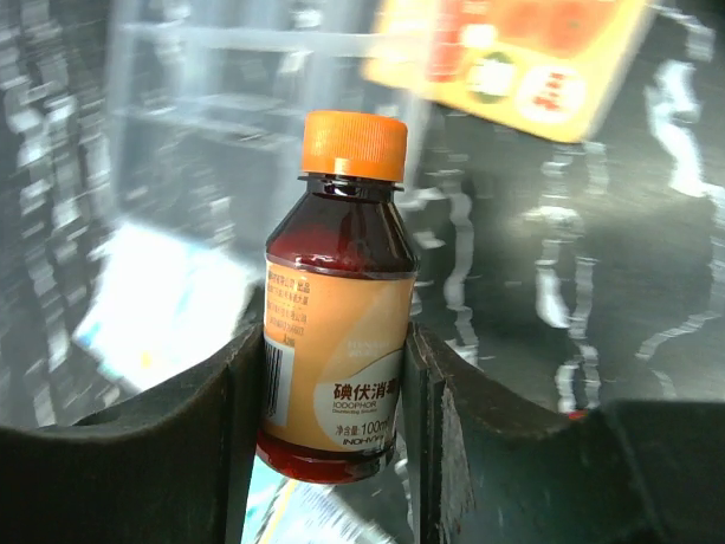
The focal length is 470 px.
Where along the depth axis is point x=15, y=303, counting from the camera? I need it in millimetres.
393 millimetres
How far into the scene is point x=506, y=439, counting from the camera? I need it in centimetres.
5.0 centimetres
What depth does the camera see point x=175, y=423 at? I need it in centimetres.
6.9 centimetres
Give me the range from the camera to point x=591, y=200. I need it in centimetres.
19.8 centimetres
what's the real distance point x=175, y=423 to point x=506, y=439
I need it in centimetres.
4.8 centimetres
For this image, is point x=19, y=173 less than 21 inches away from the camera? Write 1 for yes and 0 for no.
1
